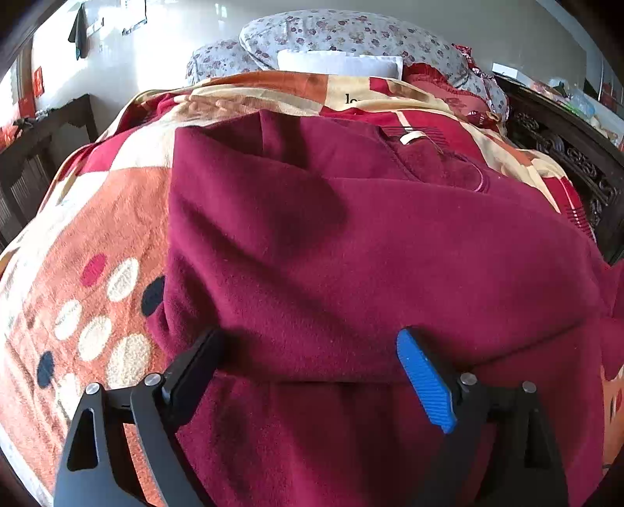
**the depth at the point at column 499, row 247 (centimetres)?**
12.2 centimetres, roughly.

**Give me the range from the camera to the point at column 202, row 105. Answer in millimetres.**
272 millimetres or so.

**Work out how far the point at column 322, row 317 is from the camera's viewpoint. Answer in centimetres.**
Depth: 11.2 centimetres.

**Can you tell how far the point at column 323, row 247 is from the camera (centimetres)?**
Maybe 13.3 centimetres.

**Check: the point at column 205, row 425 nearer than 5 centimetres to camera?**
No.

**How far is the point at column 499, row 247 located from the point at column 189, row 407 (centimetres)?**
roughly 18.9 centimetres

